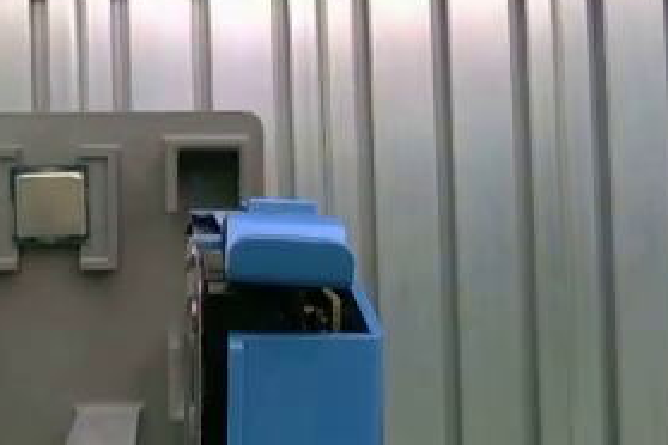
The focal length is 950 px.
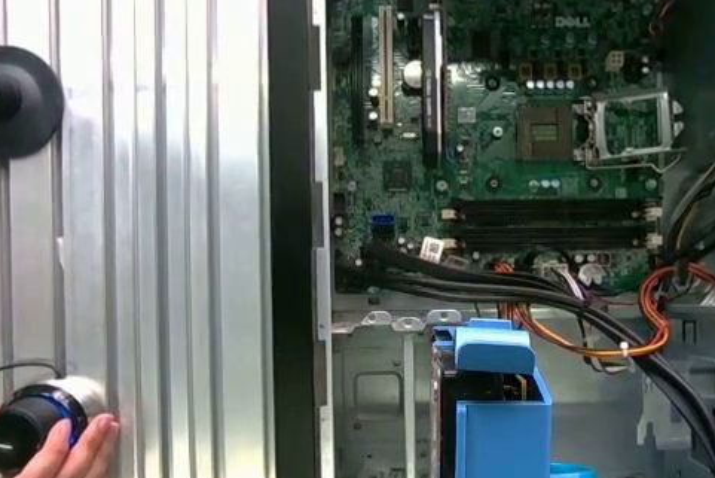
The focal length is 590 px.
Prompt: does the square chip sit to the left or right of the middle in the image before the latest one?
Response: Left

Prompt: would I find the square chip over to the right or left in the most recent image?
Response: Right

